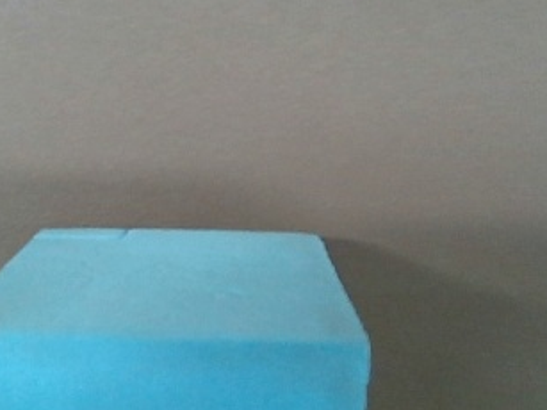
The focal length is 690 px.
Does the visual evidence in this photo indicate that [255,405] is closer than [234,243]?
Yes

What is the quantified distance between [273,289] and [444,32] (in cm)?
7.6

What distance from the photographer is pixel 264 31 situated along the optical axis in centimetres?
15.7

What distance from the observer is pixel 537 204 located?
0.167m

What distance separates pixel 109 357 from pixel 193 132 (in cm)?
7.4

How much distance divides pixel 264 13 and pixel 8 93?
0.062 m

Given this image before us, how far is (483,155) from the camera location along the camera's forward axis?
0.164 metres

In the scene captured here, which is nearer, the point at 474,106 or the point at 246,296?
the point at 246,296

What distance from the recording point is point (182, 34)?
156mm

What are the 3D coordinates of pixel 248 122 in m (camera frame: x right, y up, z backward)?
(-0.006, 0.019, -0.160)

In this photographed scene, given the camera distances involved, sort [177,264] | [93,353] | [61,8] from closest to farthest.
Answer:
[93,353], [177,264], [61,8]

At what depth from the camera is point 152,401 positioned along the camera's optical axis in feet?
0.326

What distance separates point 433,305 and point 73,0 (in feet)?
0.364

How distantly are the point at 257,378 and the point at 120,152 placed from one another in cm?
7.8

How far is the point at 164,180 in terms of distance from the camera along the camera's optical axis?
0.161 meters

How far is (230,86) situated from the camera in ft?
0.520

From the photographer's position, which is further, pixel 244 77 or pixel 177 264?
pixel 244 77

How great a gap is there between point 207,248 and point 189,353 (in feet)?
0.149

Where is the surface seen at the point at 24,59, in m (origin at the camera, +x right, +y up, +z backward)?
(-0.058, 0.034, -0.156)

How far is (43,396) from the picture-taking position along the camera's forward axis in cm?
9.8

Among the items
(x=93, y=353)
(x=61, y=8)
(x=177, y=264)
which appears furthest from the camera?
(x=61, y=8)

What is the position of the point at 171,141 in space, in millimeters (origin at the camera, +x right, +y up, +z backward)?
(-24, 15, -160)

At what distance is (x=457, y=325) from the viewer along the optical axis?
0.171 m
